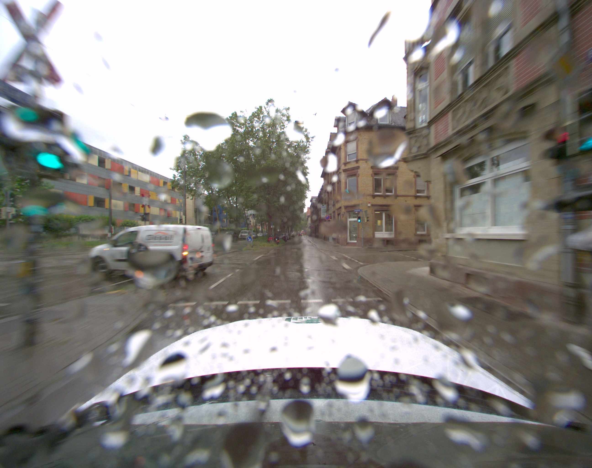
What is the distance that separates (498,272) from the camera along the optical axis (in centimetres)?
457

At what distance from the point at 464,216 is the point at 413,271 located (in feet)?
7.64

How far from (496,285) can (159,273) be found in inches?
346

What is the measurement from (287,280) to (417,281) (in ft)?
12.5

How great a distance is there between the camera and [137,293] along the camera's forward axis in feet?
17.9

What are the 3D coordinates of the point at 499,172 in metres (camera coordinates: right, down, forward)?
(4.36, -1.29, 4.84)

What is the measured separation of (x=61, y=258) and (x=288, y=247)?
56.2 ft

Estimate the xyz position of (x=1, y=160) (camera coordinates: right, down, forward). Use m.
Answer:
(-3.76, -0.89, 2.79)

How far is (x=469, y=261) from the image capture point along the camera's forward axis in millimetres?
5341

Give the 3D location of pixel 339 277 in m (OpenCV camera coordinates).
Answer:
(1.32, 1.48, 7.36)

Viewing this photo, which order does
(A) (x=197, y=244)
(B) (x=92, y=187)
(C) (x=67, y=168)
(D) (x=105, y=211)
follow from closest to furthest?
(C) (x=67, y=168), (A) (x=197, y=244), (B) (x=92, y=187), (D) (x=105, y=211)

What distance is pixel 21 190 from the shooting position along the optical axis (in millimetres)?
19761

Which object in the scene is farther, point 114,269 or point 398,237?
point 398,237

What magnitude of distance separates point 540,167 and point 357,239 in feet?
57.1

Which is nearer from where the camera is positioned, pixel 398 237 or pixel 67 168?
pixel 67 168

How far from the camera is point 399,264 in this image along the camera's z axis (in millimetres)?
9495

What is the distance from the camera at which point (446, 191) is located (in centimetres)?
627

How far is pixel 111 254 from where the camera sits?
24.9 feet

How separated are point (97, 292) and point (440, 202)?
9432 millimetres

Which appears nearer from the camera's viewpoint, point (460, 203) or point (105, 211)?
point (460, 203)

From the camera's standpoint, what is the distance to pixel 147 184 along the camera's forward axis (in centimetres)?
1946

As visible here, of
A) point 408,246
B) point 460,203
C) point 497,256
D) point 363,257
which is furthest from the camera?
point 408,246

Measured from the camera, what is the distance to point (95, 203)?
31405 mm
